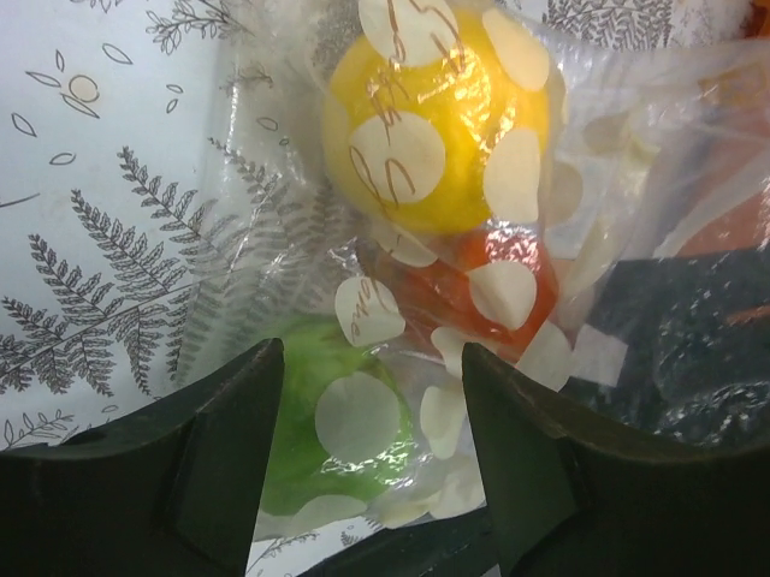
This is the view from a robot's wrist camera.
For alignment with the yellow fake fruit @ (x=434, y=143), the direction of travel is right.
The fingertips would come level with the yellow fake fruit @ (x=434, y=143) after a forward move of 37 mm.
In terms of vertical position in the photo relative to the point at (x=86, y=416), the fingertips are further up.
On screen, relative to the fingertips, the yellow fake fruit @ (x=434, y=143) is higher.
